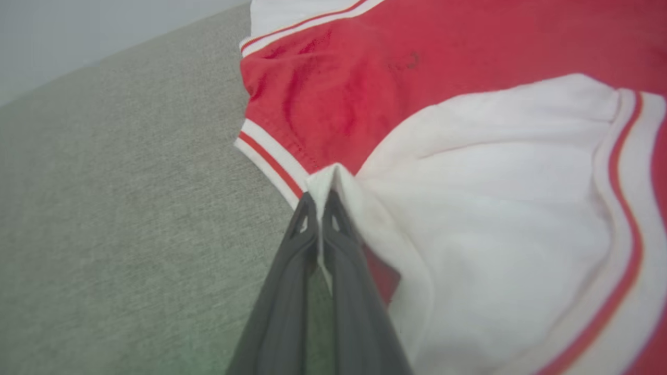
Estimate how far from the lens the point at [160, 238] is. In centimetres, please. 11.1 cm
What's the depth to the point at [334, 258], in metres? 0.073 m
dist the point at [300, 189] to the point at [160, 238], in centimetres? 6.7 cm
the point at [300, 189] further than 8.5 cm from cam Yes
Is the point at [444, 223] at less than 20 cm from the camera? Yes
